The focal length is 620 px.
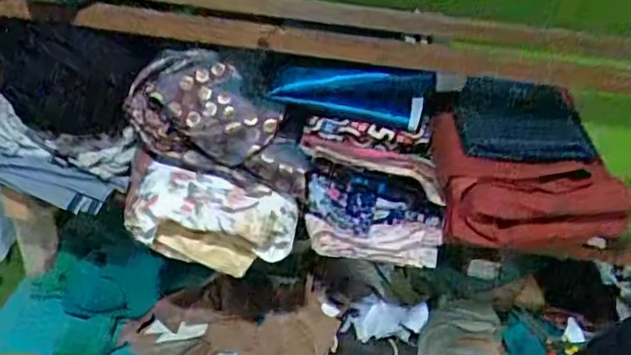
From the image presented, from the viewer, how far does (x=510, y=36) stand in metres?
0.94

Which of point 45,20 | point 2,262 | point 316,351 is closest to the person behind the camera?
point 45,20

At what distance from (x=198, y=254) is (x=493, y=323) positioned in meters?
0.50

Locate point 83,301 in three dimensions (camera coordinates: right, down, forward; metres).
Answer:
(-0.369, 0.197, 0.989)

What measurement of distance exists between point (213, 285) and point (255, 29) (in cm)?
48.9

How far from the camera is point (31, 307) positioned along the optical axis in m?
1.02

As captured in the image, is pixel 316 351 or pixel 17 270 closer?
pixel 316 351

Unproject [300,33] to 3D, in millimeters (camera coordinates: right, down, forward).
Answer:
(-19, -177, 767)

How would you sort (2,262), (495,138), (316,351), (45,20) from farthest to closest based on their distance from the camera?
(2,262) > (316,351) > (495,138) > (45,20)

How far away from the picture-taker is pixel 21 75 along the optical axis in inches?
30.41

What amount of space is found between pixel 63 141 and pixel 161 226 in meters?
0.19

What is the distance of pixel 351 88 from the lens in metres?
0.77

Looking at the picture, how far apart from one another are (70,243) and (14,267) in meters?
0.12

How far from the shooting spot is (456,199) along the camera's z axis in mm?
750

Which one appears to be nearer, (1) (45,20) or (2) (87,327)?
(1) (45,20)

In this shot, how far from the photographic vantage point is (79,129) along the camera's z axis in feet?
2.63

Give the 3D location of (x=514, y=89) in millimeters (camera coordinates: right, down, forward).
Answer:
(256, -113, 798)

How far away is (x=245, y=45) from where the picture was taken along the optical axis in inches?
28.86

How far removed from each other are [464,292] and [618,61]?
1.601 feet

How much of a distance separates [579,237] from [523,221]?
8.4 cm

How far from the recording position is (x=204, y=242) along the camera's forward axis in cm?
77.4

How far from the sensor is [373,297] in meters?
1.01

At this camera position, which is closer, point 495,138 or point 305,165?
point 305,165
